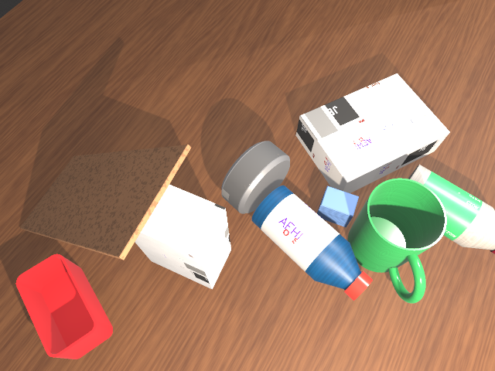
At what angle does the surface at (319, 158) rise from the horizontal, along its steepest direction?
90 deg.
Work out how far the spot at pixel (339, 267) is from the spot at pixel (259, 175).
0.124 meters.
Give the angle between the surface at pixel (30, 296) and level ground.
90 deg.
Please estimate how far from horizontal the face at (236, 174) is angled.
36 deg.
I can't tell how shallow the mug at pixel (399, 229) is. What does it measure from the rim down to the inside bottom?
0.092 meters.
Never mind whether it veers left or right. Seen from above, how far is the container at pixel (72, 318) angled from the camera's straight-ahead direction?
35 deg.
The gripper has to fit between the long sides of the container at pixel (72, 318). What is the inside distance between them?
0.045 meters.
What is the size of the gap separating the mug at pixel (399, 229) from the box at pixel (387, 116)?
0.033 meters.
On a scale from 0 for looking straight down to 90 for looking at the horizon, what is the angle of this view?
26 deg.
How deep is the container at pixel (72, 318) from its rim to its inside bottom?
0.047 meters.
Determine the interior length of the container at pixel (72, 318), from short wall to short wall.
0.088 meters.
